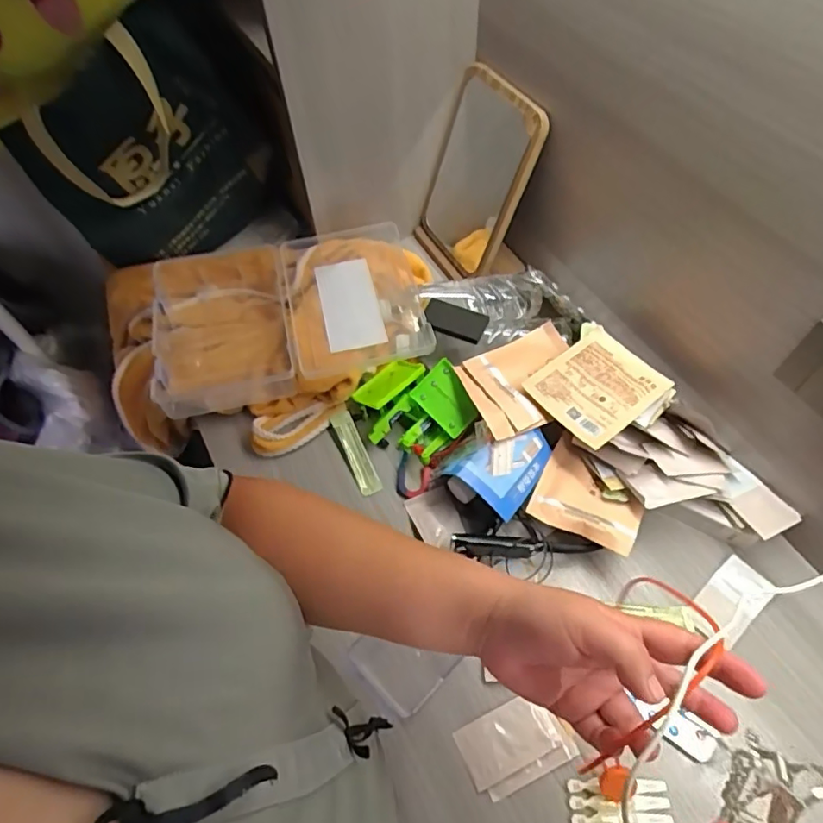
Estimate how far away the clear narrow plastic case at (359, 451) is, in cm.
65.5
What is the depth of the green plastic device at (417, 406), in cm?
65.2
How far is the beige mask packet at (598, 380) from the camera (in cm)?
59.8
